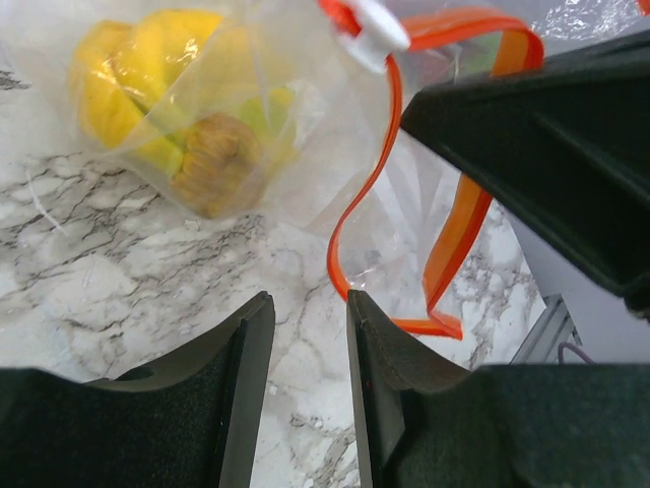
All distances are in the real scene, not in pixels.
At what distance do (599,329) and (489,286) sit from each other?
0.857 feet

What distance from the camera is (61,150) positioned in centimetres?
22.2

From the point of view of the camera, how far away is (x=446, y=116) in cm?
11.4

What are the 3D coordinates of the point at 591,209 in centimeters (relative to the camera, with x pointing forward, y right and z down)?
(11.1, 7.4, -1.1)

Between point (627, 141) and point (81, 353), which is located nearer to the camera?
point (627, 141)

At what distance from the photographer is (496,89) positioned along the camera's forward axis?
0.105 m

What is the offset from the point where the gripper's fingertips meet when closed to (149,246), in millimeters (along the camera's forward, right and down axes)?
(92, -101, -20)

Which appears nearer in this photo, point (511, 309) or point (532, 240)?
point (511, 309)

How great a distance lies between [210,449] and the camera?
0.069 meters

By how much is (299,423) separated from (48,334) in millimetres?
163

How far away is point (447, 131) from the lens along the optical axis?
11.6cm

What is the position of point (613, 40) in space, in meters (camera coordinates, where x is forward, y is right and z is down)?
(0.105, 0.076, -0.056)

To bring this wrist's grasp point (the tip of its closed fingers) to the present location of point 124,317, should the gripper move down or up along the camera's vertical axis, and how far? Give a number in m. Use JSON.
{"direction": "down", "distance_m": 0.020}

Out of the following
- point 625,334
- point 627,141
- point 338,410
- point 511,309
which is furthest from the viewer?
point 625,334

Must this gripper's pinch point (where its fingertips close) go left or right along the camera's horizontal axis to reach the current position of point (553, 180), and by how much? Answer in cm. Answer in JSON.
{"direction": "right", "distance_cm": 7.0}

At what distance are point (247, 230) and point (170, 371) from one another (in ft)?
0.726

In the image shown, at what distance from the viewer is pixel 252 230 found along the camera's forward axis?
0.294 metres

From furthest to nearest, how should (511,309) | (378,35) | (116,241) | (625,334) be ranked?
(625,334)
(511,309)
(116,241)
(378,35)

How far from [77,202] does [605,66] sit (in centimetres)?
24.3

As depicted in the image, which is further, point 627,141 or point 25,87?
point 25,87

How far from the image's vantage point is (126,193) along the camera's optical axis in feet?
0.788

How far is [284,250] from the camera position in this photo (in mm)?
309

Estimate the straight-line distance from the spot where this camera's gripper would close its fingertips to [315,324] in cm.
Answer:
16.4

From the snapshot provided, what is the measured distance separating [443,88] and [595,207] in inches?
2.12

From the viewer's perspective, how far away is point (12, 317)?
0.618 ft

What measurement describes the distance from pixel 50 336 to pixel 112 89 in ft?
0.405

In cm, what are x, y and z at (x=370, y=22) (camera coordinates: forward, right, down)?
(7.5, 0.8, -4.3)
